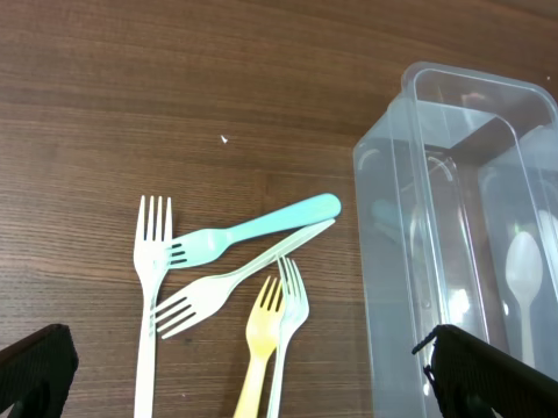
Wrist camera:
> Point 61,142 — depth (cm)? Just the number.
27.8
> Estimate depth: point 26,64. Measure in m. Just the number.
0.290
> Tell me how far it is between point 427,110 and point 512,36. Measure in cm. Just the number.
26.5
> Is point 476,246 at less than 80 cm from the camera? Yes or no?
yes
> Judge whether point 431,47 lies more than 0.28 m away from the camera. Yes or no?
yes
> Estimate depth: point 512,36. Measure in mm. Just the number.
477
